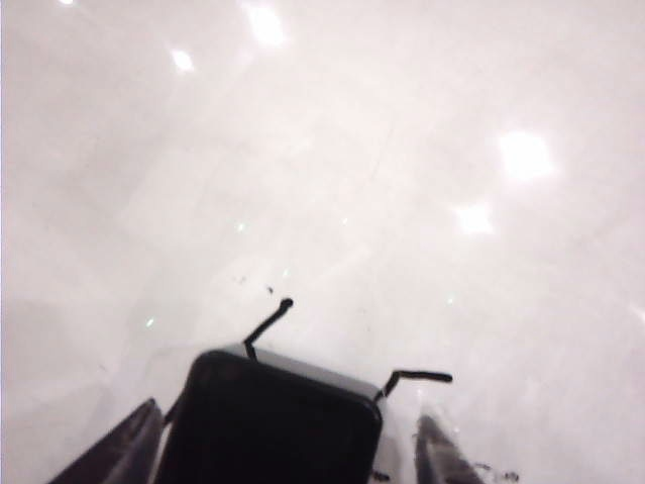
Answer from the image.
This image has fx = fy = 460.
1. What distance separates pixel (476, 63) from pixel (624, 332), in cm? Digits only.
9.0
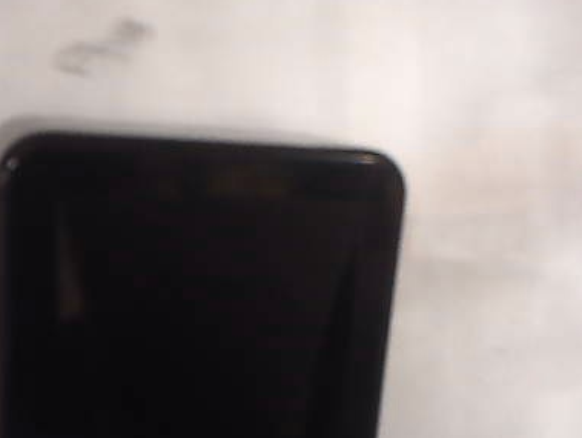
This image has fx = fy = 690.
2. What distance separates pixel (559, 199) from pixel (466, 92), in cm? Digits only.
2.6
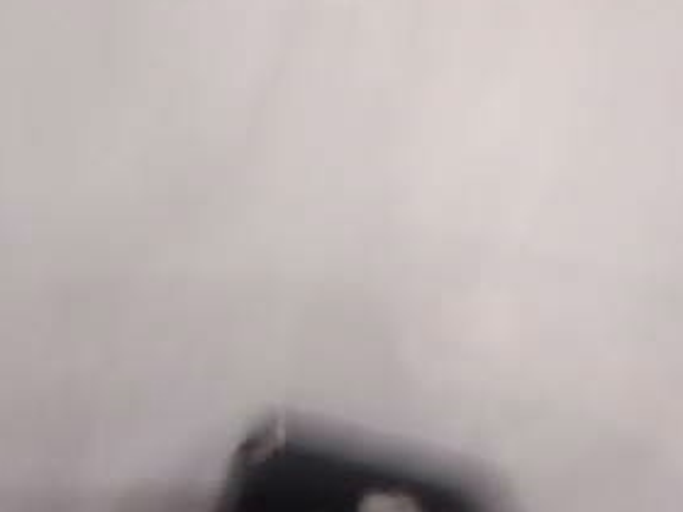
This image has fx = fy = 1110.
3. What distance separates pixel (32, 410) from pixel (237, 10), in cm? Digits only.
8.4
